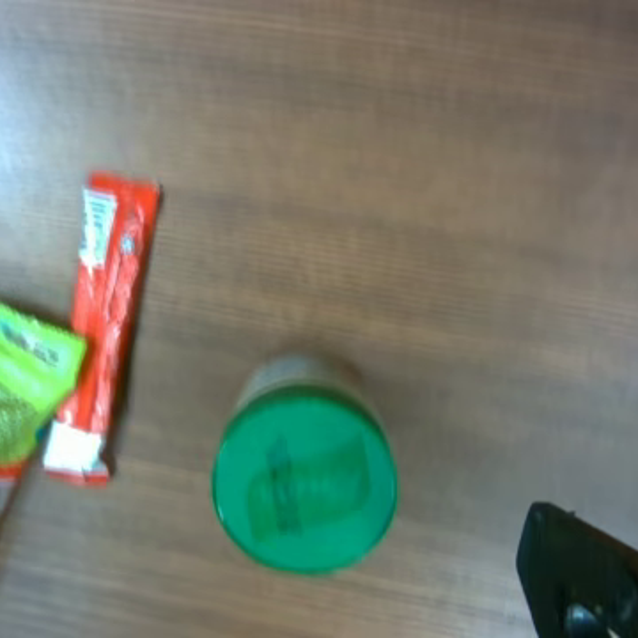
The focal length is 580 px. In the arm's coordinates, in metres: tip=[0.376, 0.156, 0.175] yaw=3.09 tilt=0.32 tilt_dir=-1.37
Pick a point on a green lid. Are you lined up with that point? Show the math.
Green lid: at (305, 477)
Spot straight below the gripper: (276, 343)
Offset right in the image ~ 0.014 m
Offset up in the image ~ -0.032 m
Image right, in the arm's axes = (cos(yaw), sin(yaw)) = (cos(3.09), sin(3.09)) = (-0.999, 0.052)
Image up, in the arm's axes = (-sin(yaw), cos(yaw)) = (-0.052, -0.999)
Move = offset right * image right + offset up * image up = 0.014 * (-0.999, 0.052) + (-0.032) * (-0.052, -0.999) = (-0.012, 0.033) m
New position = tip + move = (0.376, 0.156) + (-0.012, 0.033) = (0.364, 0.189) m
Length of the move = sqrt((-0.012)**2 + 0.033**2) = 0.035 m
Lined up (within 0.02 m)? 0.035 >= 0.02, so no
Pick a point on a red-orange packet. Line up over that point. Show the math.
Red-orange packet: at (119, 201)
Spot straight below the gripper: (276, 343)
Offset right in the image ~ -0.076 m
Offset up in the image ~ 0.068 m
Image right, in the arm's axes = (cos(yaw), sin(yaw)) = (cos(3.09), sin(3.09)) = (-0.999, 0.052)
Image up, in the arm's axes = (-sin(yaw), cos(yaw)) = (-0.052, -0.999)
Move = offset right * image right + offset up * image up = -0.076 * (-0.999, 0.052) + 0.068 * (-0.052, -0.999) = (0.072, -0.072) m
New position = tip + move = (0.376, 0.156) + (0.072, -0.072) = (0.448, 0.084) m
Length of the move = sqrt(0.072**2 + (-0.072)**2) = 0.102 m
Lined up already (within 0.02 m)? 0.102 >= 0.02, so no
